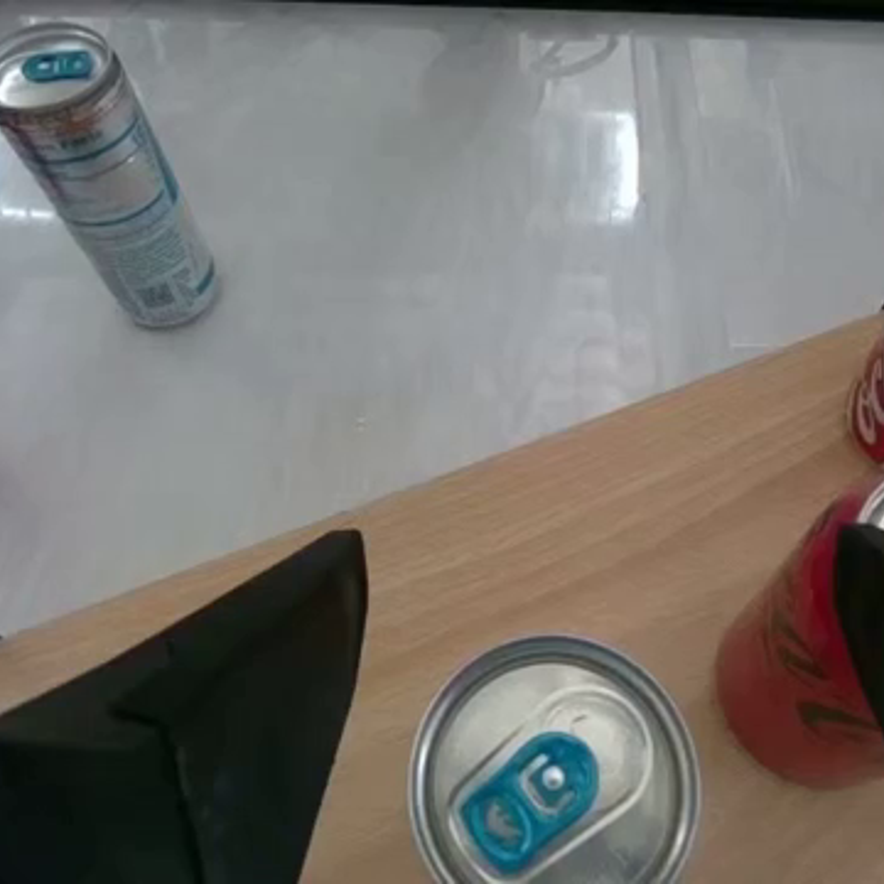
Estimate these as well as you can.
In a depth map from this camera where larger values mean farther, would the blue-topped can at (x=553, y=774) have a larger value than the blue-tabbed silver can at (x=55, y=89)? no
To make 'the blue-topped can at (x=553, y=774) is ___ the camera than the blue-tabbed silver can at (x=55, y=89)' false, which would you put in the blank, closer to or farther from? farther from
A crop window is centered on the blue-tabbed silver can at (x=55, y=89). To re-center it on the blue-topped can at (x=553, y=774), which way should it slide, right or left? right
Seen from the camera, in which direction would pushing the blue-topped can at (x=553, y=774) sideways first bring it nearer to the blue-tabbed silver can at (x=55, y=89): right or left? left
